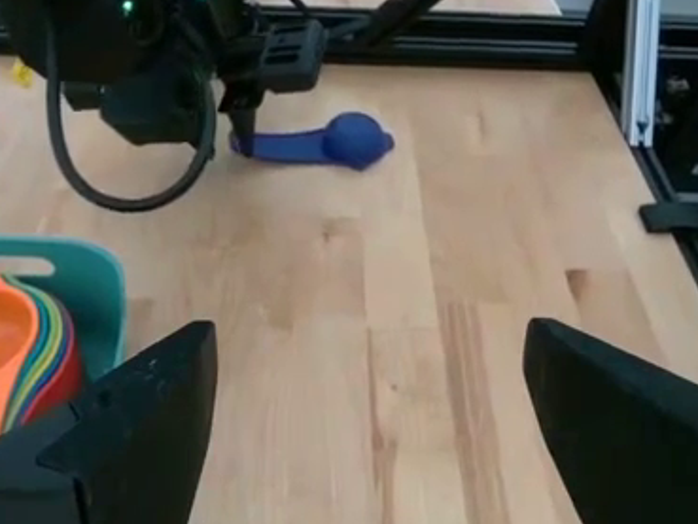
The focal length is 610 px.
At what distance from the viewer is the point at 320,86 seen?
0.557m

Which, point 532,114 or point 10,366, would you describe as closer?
point 10,366

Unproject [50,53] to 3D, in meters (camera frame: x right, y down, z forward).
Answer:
(-0.138, -0.096, 0.270)

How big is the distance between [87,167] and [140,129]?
0.508 feet

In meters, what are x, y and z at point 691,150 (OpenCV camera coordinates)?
(0.362, -0.119, 0.665)

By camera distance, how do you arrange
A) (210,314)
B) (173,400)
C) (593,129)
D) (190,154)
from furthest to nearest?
(593,129), (190,154), (210,314), (173,400)

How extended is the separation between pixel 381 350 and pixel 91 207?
0.783 ft

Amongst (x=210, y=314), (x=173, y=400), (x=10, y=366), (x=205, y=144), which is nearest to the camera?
(x=173, y=400)

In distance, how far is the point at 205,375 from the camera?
95 millimetres

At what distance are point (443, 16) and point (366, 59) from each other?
0.327 feet

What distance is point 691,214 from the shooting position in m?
0.473

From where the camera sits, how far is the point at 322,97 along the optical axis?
0.547 meters

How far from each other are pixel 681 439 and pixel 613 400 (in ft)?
0.041

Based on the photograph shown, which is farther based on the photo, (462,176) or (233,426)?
(462,176)

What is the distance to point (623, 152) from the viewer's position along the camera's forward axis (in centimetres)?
52.9

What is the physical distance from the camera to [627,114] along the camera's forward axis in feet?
1.776

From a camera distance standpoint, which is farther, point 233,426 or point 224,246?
point 224,246

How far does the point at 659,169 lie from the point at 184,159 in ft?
1.275

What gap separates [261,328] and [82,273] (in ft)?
0.377

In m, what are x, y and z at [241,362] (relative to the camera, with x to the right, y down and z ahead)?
(-0.066, 0.061, 0.372)

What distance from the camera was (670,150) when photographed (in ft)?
2.180

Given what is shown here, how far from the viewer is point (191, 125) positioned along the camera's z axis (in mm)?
337

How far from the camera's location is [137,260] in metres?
0.415
